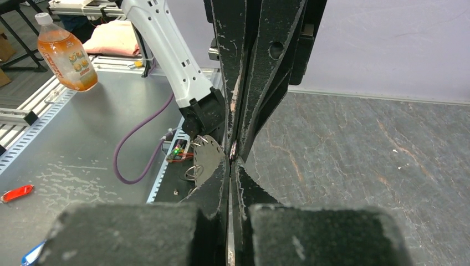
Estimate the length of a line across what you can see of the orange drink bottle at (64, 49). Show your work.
Real size ≈ 10.3 cm
Endpoints: (46, 62), (80, 40)
Size in the image = √((80 - 46)² + (62 - 40)²) = 40 px
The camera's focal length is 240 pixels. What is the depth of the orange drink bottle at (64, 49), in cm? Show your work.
Depth = focal length · real size / size in the image = 240 · 10.3 / 40 = 61.8 cm
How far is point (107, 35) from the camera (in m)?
0.859
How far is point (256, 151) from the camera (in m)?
0.543
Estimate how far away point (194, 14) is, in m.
0.647
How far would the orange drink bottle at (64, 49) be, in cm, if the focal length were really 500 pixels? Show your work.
Depth = focal length · real size / size in the image = 500 · 10.3 / 40 = 128.8 cm
